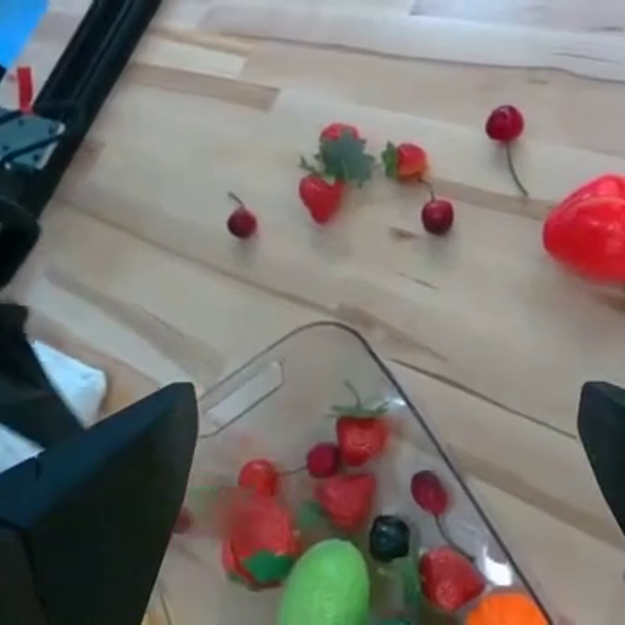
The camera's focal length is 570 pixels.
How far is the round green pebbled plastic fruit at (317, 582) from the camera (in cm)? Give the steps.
True size ≈ 4.5 cm
Edge pixels: (287, 582), (368, 582)
Size in the image = 368 − 287 = 81 px
Distance from the camera = focal length × true size / size in the image = 570 × 4.5 / 81 = 31.7 cm
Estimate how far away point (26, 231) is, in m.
0.23
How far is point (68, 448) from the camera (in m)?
0.08
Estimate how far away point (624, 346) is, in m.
0.33
